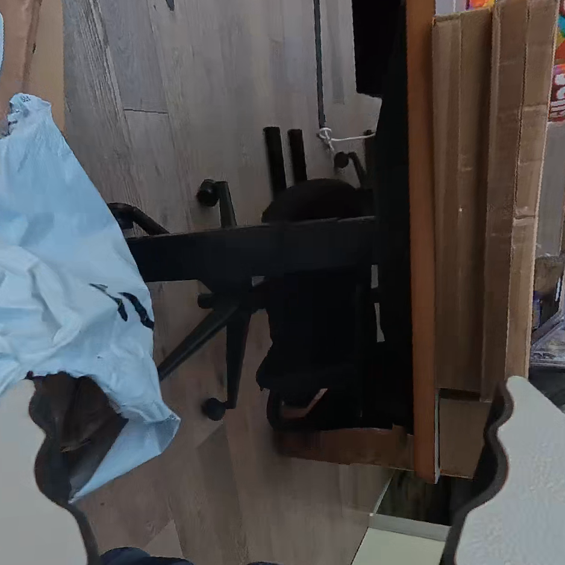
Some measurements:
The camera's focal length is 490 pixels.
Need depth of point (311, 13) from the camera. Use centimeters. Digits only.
229.7
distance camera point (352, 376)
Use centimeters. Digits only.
87.6
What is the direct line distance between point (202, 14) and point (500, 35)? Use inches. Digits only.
47.1
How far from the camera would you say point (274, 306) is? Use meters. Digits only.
1.020
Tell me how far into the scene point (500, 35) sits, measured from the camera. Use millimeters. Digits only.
572
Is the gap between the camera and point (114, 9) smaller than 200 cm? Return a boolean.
true
